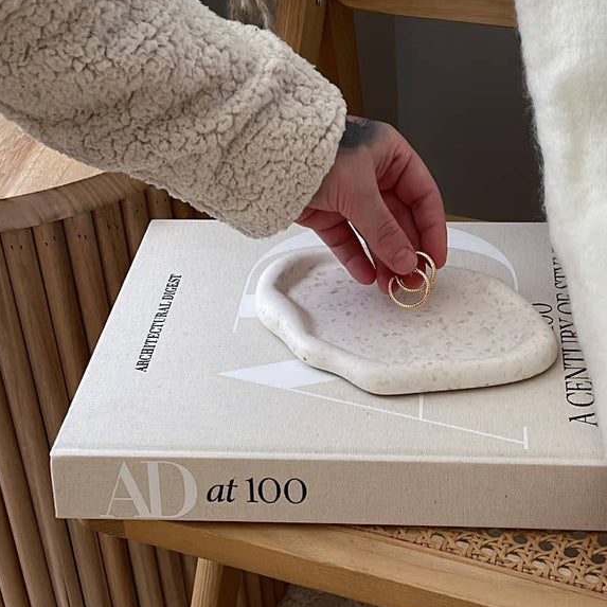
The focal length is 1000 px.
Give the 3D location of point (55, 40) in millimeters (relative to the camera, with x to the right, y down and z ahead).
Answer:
(-103, -109, 418)

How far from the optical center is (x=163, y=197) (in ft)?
2.22

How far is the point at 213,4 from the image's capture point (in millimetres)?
959

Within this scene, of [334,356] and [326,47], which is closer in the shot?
[334,356]

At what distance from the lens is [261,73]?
447mm

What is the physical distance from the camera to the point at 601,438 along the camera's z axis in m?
0.43

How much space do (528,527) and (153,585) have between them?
1.39 ft

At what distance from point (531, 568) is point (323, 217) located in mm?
203

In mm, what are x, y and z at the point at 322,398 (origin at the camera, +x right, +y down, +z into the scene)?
(9, 45, 477)

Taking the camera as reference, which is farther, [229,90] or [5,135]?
[5,135]

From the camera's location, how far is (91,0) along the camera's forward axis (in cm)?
41

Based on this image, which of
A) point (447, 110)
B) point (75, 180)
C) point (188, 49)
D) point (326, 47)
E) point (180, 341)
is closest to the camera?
point (188, 49)

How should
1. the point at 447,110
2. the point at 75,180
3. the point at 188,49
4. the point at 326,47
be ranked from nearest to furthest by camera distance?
the point at 188,49 → the point at 75,180 → the point at 326,47 → the point at 447,110

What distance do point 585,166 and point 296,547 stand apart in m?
0.23

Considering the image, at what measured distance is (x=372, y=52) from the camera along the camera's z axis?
1.02 metres

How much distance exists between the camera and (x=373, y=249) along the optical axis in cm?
50

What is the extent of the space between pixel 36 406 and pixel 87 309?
0.08m

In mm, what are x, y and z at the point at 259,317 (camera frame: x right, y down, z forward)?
(-23, 7, 532)

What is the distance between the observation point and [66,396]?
0.72 m

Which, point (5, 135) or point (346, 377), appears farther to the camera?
point (5, 135)

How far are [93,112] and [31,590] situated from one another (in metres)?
0.47

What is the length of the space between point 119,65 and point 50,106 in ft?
0.13

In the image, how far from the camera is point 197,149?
445mm
